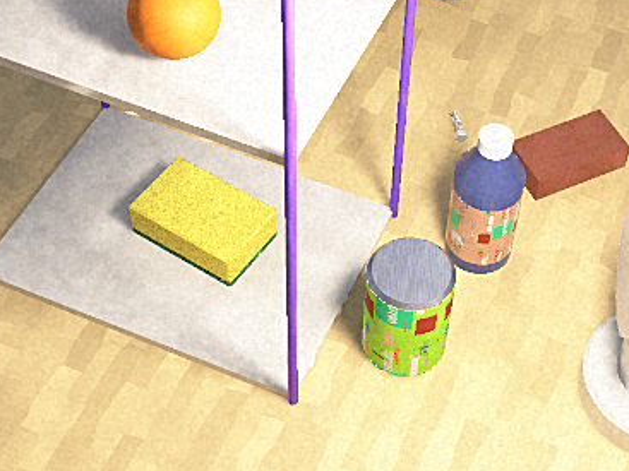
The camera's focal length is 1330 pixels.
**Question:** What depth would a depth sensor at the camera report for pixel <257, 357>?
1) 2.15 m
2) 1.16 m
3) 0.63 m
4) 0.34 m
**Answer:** 2

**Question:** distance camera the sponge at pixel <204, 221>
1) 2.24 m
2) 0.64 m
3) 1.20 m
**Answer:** 3

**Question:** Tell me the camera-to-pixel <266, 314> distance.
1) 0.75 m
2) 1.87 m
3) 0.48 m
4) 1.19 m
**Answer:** 4

